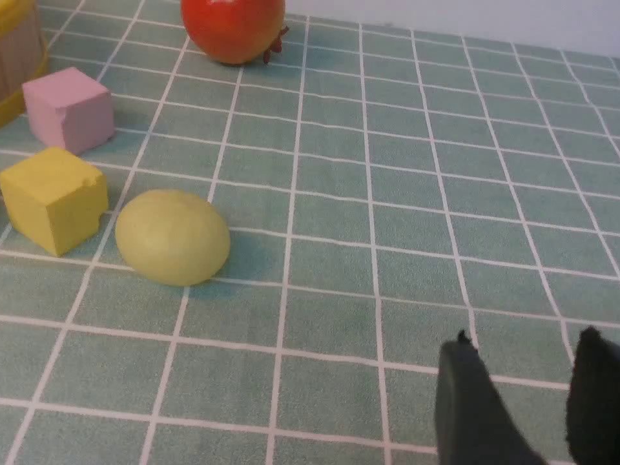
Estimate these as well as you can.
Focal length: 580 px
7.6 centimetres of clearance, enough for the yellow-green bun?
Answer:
Yes
